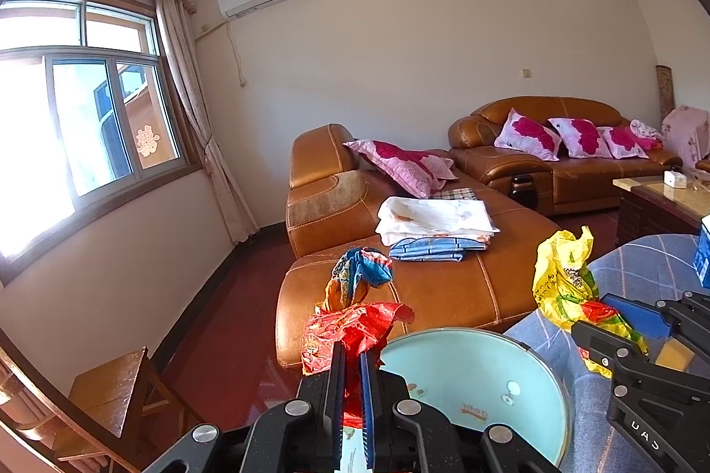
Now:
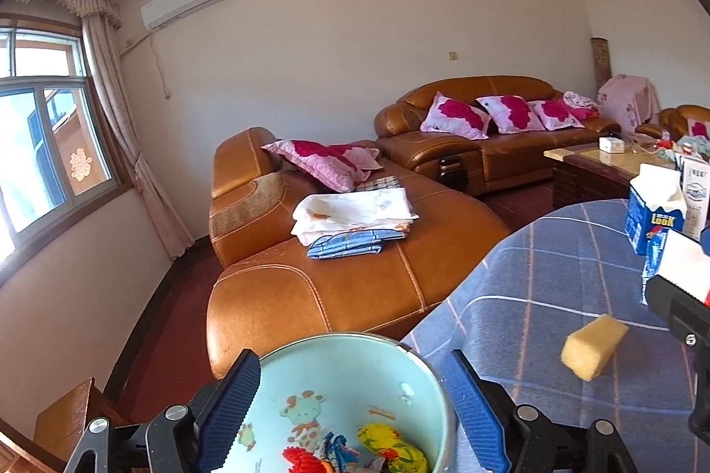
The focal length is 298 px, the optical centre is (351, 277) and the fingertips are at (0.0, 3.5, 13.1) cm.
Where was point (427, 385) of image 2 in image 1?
[541, 384]
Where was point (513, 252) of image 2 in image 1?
[607, 272]
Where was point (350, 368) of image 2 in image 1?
[459, 365]
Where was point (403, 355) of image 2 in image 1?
[522, 354]
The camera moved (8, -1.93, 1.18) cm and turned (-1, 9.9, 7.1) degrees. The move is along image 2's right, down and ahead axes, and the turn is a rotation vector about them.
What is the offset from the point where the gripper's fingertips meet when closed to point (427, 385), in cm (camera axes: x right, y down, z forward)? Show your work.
In image 1: (541, 384)
Lens distortion: too large to triangulate
Depth by eye ≈ 23.6 cm
Right of the camera ≈ 6.5 cm
Down from the camera ≈ 9.2 cm
Offset = (right, down, depth) - fingertips = (6.5, 9.2, 23.6) - (0.0, 3.5, 13.1) = (6.5, 5.7, 10.5) cm
Between the fingers? no
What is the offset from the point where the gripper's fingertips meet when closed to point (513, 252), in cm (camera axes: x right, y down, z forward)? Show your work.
In image 1: (607, 272)
Lens distortion: too large to triangulate
Depth by eye ≈ 30.6 cm
Right of the camera ≈ 18.8 cm
Down from the camera ≈ -2.9 cm
Offset = (right, down, depth) - fingertips = (18.8, -2.9, 30.6) - (0.0, 3.5, 13.1) = (18.8, -6.4, 17.5) cm
Between the fingers? no
